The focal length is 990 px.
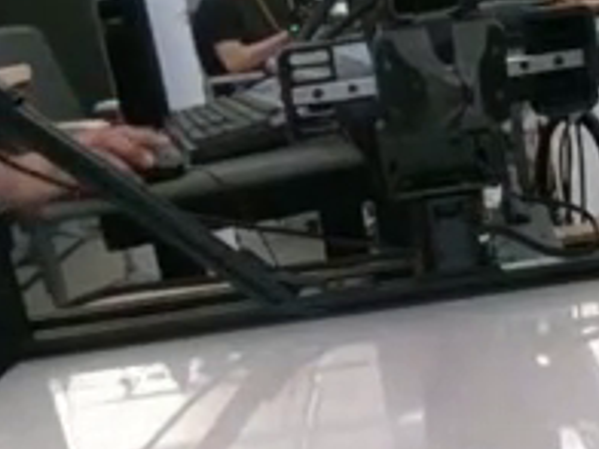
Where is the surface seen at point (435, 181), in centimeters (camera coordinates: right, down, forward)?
(10.6, -3.2, 76.2)

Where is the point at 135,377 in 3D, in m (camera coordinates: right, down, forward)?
(-0.118, 0.114, 0.743)

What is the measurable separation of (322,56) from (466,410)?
0.230m

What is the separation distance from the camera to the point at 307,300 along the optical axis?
2.668 feet

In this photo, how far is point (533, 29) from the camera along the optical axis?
59.2 cm

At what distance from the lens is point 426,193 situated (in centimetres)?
76.5

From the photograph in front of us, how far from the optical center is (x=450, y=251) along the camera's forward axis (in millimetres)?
786

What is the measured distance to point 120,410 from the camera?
27.06 inches

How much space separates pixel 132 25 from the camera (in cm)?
185.4

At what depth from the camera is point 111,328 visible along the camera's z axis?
842mm

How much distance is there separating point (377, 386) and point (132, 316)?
11.80 inches

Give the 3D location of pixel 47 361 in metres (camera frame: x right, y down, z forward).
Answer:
(-0.201, 0.113, 0.824)

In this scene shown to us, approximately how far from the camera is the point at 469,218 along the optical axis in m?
0.776

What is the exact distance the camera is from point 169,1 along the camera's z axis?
1.896 meters
